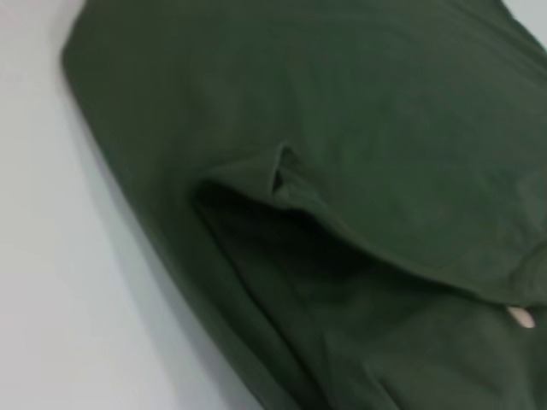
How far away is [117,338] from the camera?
0.221m

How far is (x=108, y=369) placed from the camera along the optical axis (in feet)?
0.695

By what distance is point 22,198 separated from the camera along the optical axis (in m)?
0.247

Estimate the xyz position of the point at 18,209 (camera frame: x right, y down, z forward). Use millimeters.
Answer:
(-115, 1, 243)

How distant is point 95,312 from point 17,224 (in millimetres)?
57

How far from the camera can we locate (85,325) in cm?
22.0

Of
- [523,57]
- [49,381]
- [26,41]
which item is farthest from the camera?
[523,57]

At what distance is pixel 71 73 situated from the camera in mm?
311

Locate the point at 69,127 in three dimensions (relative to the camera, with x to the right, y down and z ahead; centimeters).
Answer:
(-10.7, -4.3, 28.3)

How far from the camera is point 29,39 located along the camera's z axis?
0.317m

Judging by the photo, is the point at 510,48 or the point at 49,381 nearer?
the point at 49,381

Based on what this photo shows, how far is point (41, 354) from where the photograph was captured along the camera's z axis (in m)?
0.208

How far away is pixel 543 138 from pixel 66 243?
1.198 feet

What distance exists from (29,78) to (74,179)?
0.255 ft

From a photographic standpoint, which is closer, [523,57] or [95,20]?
[95,20]

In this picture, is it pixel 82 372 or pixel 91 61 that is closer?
pixel 82 372

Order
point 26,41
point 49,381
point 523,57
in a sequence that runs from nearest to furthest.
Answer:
1. point 49,381
2. point 26,41
3. point 523,57

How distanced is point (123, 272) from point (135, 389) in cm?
5.4

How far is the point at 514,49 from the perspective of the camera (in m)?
0.489

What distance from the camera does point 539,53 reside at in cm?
49.6

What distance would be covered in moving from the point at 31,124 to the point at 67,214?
0.061 meters

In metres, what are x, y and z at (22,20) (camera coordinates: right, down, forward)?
(-0.152, -0.117, 0.326)
